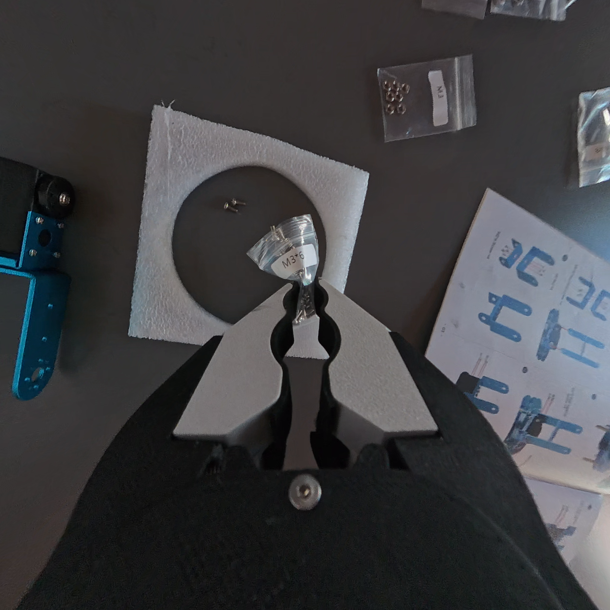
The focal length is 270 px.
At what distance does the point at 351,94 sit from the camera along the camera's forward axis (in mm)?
159

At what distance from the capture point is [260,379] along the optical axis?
7.8cm

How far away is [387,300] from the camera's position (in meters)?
0.188

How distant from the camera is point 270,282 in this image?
0.169 metres

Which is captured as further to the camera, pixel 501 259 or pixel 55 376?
pixel 501 259

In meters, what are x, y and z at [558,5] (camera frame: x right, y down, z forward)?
(0.166, -0.196, 0.173)

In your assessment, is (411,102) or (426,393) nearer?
(426,393)

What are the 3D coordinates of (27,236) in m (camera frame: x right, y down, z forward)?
(-0.123, -0.031, 0.121)

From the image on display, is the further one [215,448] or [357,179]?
[357,179]

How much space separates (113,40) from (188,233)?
0.095m

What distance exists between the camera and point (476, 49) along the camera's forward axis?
169 mm

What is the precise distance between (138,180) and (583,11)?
309mm

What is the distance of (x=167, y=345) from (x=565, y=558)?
454mm

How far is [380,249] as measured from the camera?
18.0 centimetres

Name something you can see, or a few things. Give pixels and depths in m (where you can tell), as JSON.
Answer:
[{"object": "blue metal bracket", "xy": [32, 318], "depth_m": 0.126}, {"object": "small screw bag", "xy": [289, 249], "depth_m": 0.124}, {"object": "foam ring", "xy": [238, 143]}, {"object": "black servo", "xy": [12, 201], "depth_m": 0.120}, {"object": "dark table", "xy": [267, 58], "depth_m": 0.147}, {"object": "open instruction booklet", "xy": [542, 332], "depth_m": 0.215}]

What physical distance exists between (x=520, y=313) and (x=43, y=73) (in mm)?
328

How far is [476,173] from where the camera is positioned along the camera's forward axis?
0.605 ft

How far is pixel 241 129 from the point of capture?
14.2cm
